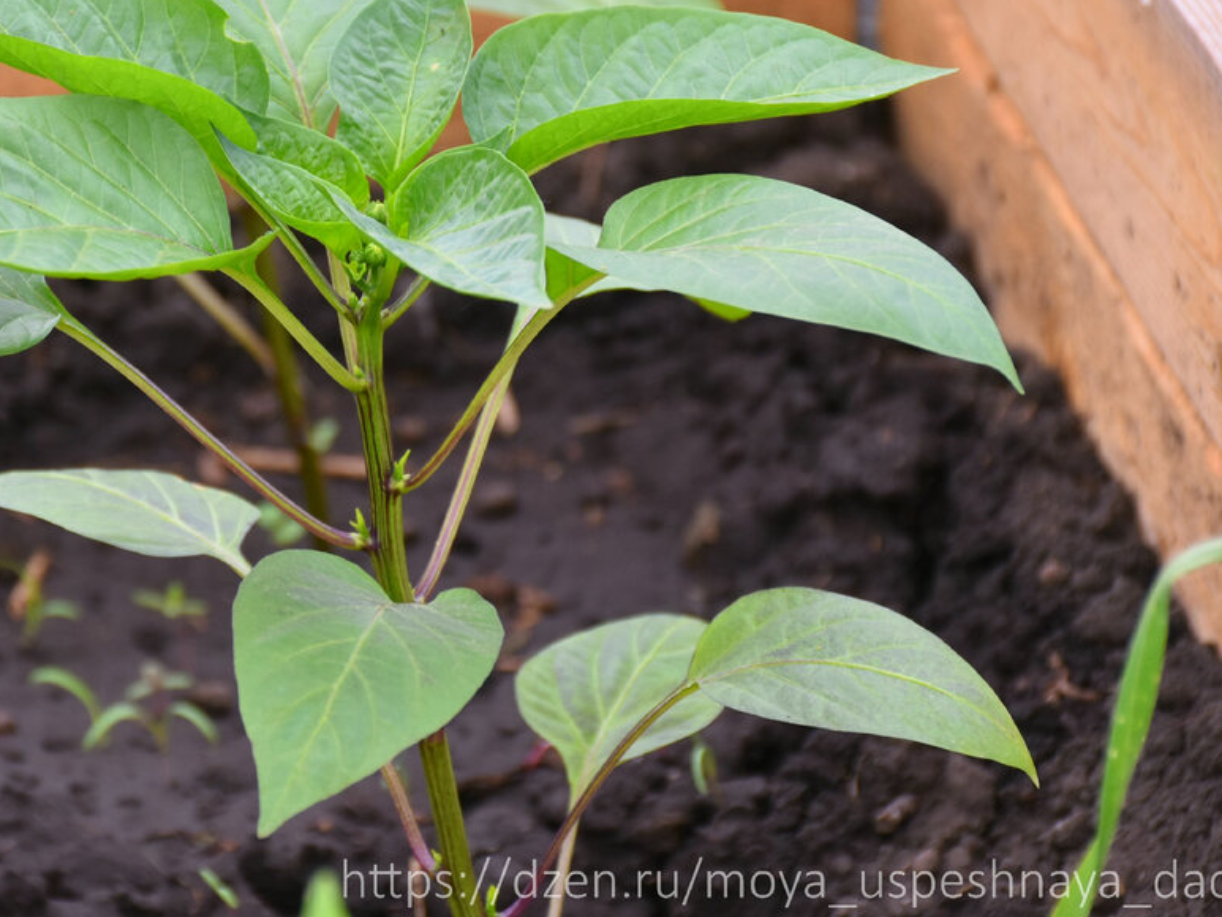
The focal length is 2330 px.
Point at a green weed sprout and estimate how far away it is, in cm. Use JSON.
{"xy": [133, 705], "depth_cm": 62.9}
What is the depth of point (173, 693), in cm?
63.5
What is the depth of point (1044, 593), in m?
0.577
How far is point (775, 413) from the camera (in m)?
0.675
